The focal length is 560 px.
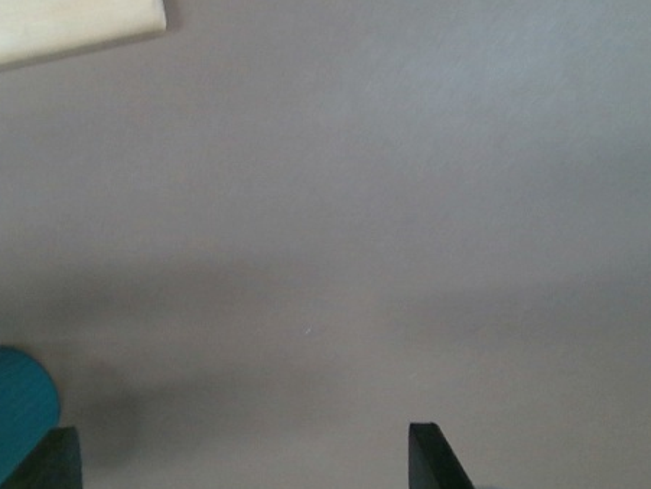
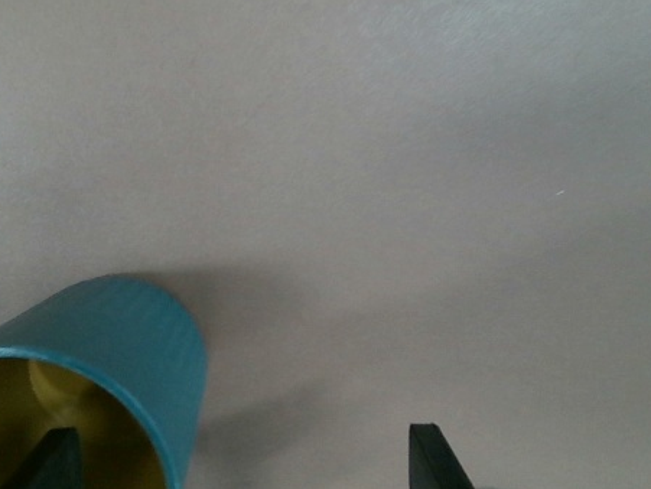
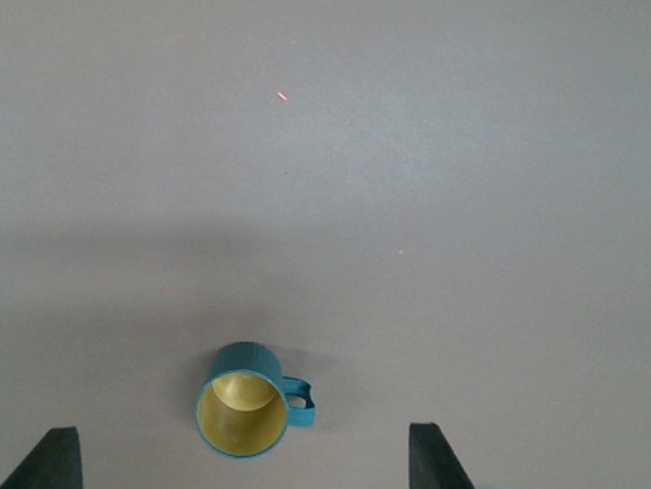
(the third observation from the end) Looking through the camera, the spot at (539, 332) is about 34.1 cm away.
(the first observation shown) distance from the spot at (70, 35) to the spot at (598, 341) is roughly 34.9 cm
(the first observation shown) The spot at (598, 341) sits 34.3 cm from the camera.
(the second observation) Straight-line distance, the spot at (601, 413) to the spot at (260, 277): 15.9 cm.
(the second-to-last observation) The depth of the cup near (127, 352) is 15.0 cm.
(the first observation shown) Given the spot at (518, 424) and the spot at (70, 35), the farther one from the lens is the spot at (518, 424).
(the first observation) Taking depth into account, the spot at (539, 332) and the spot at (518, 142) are 11.3 cm apart.
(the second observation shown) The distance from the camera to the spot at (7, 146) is 20.8 cm.
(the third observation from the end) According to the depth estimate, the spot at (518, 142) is 32.7 cm from the camera.
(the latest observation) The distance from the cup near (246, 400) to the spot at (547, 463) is 32.8 cm.
